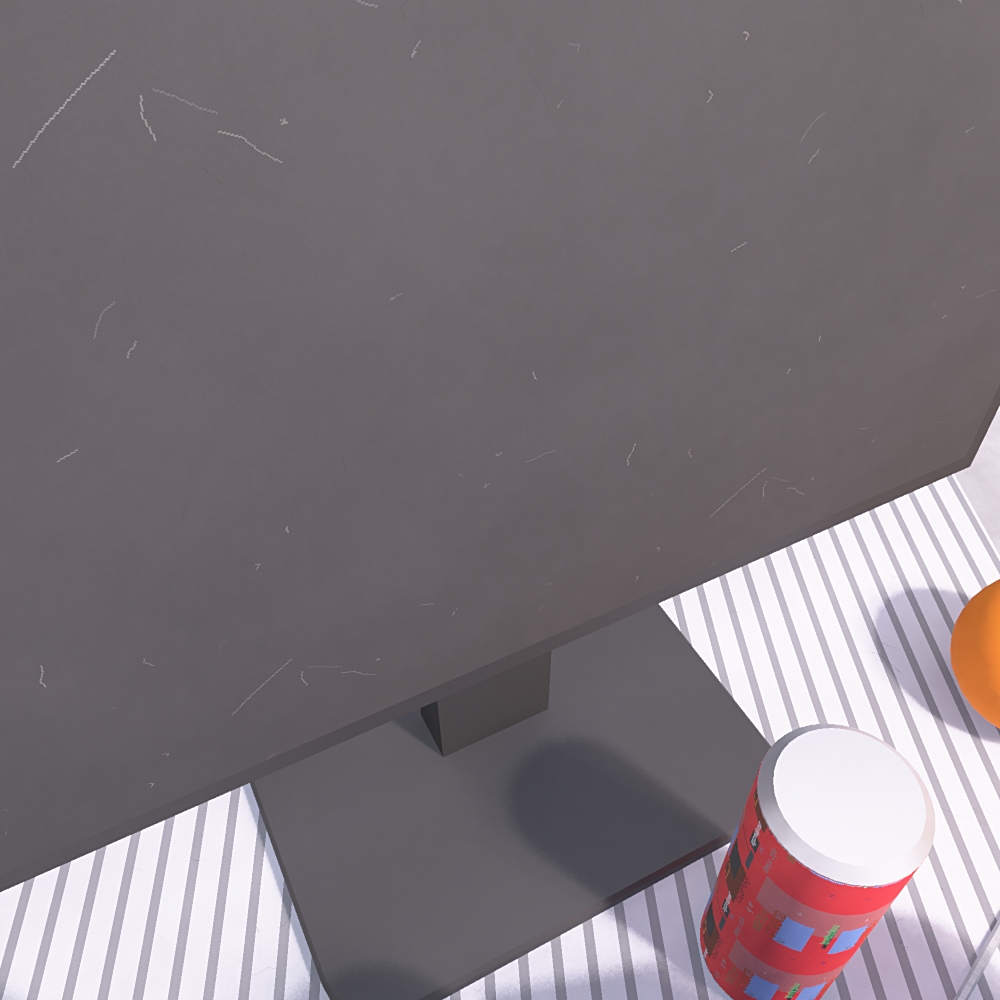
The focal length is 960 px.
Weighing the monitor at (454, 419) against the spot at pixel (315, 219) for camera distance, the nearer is the spot at pixel (315, 219).
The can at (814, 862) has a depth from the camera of 280 mm.
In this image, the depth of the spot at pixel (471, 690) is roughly 410 mm.
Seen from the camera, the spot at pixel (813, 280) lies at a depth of 319 mm.
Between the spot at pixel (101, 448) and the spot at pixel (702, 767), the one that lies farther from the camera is the spot at pixel (702, 767).
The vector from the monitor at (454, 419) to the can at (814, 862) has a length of 167 mm.
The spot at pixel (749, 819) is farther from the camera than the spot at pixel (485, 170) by 74 mm.
